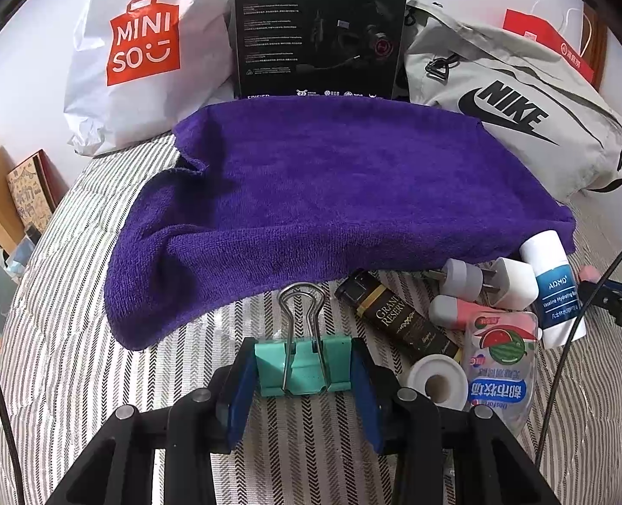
line length the teal binder clip located at (307, 371) to pixel (518, 359) = 10 centimetres
pixel (170, 86) z-depth = 22 centimetres
measured depth of pixel (343, 382) = 11 centimetres
watermelon pouch (x, y) = (501, 366)
pixel of the dark bottle = (393, 319)
